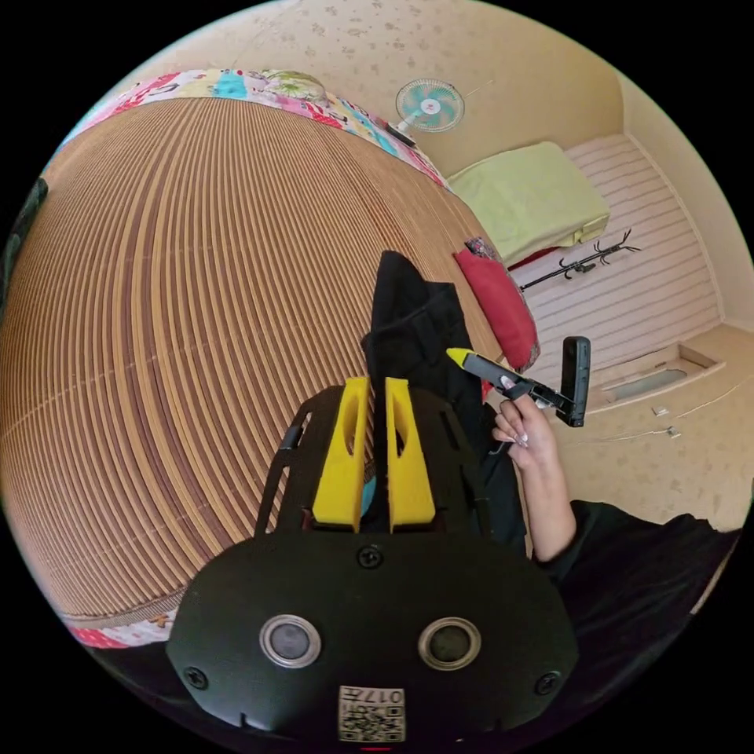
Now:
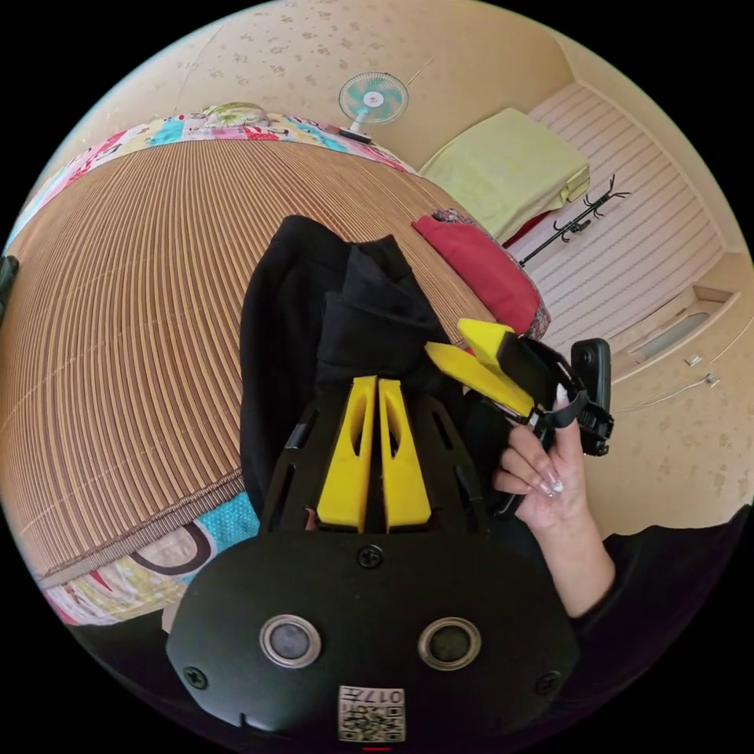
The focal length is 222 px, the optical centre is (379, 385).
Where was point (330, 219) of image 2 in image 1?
[406, 248]
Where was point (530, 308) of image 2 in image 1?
[529, 344]
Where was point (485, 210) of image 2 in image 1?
[501, 232]
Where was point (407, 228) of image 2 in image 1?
[450, 258]
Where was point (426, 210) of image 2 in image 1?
[460, 235]
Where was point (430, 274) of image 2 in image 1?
[466, 309]
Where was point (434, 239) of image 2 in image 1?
[469, 274]
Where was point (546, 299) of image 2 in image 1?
[536, 325]
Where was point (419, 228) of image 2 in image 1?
[459, 260]
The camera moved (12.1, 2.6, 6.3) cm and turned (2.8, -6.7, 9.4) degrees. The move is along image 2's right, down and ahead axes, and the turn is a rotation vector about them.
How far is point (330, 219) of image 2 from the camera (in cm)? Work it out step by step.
In image 1: (406, 248)
Lens distortion: too large to triangulate
Depth ~ 28.8 cm
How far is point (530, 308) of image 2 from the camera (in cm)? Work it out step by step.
In image 1: (529, 344)
Lens distortion: too large to triangulate
Depth ~ 46.5 cm
